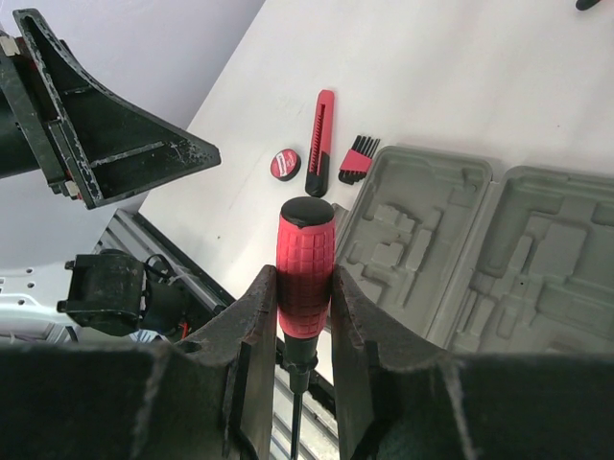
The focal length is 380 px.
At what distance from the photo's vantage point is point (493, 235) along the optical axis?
1.049 ft

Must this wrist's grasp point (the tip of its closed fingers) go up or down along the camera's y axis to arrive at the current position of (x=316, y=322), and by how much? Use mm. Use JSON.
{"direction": "down", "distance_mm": 19}

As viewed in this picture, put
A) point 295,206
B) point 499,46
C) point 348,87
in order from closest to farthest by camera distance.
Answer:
point 295,206 < point 499,46 < point 348,87

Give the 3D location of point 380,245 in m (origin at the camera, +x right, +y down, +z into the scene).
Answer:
(0.069, 0.016, 0.370)

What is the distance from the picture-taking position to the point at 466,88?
39.7 cm

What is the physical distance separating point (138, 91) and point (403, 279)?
57.8 centimetres

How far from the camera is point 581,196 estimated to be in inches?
11.66

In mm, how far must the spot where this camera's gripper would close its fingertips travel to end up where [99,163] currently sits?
140

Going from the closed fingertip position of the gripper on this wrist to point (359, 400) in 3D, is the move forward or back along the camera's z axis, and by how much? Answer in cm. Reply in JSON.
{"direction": "back", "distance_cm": 7.7}

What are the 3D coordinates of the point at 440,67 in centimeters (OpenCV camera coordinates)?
(14.9, -18.6, 42.5)

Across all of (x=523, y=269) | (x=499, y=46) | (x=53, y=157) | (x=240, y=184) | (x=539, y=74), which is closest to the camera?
(x=53, y=157)

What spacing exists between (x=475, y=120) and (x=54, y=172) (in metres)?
0.366

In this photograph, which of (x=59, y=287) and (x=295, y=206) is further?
(x=59, y=287)

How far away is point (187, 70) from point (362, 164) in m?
0.457

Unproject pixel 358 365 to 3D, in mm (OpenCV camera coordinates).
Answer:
(10, 27, 74)

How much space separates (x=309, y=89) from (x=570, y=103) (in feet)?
1.054

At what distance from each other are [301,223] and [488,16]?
16.73 inches

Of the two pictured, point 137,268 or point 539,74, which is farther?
point 137,268

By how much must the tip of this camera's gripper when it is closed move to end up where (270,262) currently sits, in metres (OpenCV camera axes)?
(-0.048, 0.023, 0.316)

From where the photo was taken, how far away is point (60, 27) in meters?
0.553

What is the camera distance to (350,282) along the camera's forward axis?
0.403ft

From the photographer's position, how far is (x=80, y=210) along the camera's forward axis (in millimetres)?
679

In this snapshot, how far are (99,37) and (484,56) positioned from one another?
1.872ft

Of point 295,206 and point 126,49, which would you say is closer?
point 295,206

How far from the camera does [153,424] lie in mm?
35

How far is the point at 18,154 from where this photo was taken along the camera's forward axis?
0.713ft

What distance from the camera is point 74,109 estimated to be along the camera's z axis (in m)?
0.198
